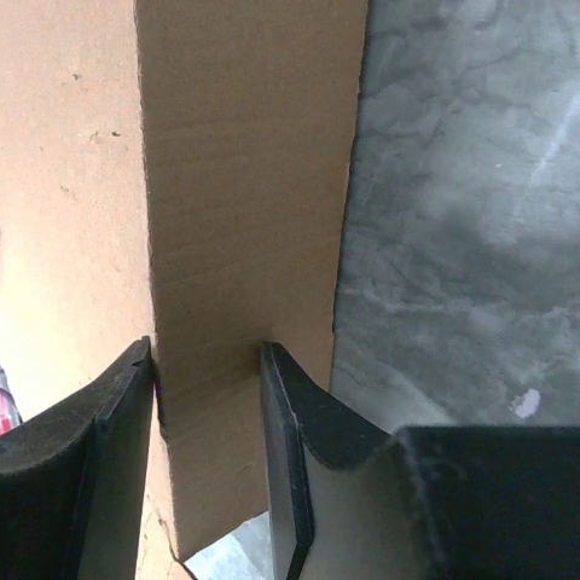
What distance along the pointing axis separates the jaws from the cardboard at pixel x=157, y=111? 1.7 centimetres
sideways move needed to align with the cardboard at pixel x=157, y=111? left: 1.0 centimetres
